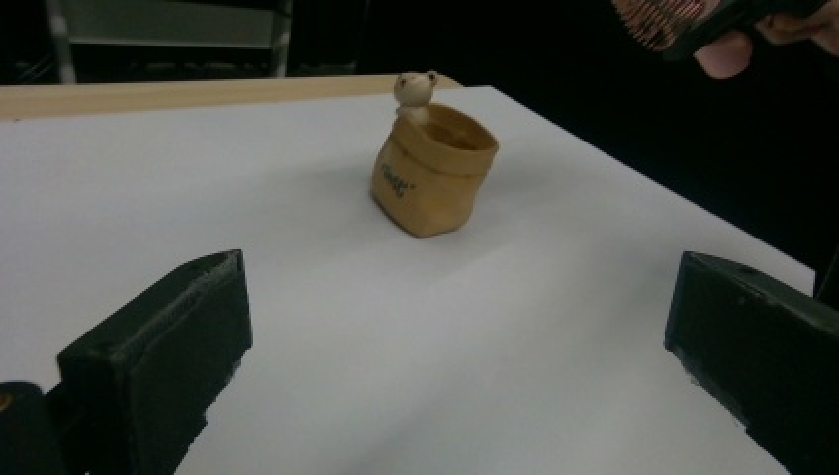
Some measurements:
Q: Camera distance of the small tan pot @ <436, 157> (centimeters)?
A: about 28.4 cm
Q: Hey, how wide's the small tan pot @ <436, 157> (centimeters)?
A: about 7.5 cm
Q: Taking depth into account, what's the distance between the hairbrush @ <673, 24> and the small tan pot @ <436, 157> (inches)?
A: about 6.2 in
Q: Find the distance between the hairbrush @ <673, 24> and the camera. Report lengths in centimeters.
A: about 24.4 cm
